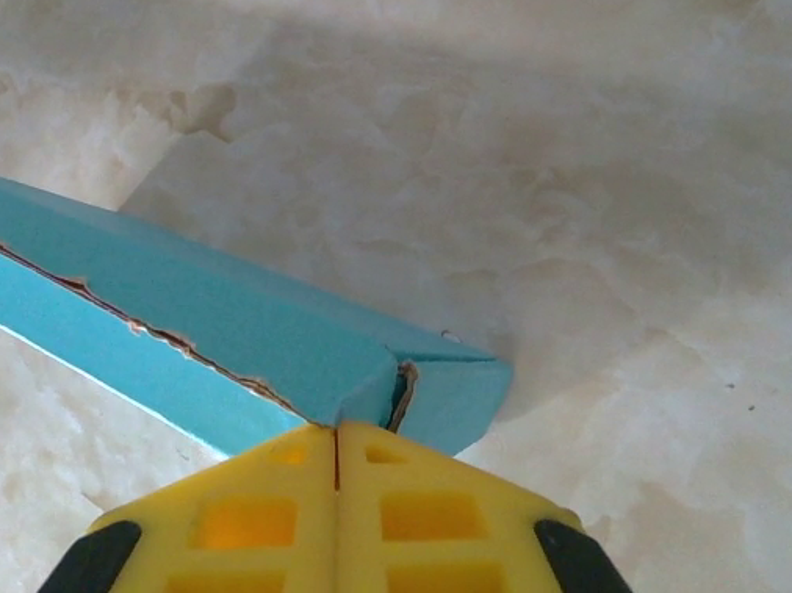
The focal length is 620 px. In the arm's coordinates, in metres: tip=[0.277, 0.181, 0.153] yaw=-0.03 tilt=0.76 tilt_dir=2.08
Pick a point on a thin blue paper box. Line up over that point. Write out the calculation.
Thin blue paper box: at (219, 343)
Where the gripper would land: (489, 393)
Gap right in the picture ≈ -0.023 m
Gap up in the picture ≈ 0.016 m
Picture right, in the arm's axes = (cos(yaw), sin(yaw)) = (cos(-0.03), sin(-0.03)) = (1.000, -0.030)
Picture up, in the arm's axes = (-sin(yaw), cos(yaw)) = (0.030, 1.000)
Move = gap right · picture right + gap up · picture up = -0.023 · (1.000, -0.030) + 0.016 · (0.030, 1.000) = (-0.023, 0.017) m
Goal = tip + move = (0.277, 0.181) + (-0.023, 0.017) = (0.254, 0.198) m
Length of the move = √((-0.023)² + 0.017²) = 0.029 m
Lined up to begin with (within 0.02 m)? 0.029 ≥ 0.02, so no
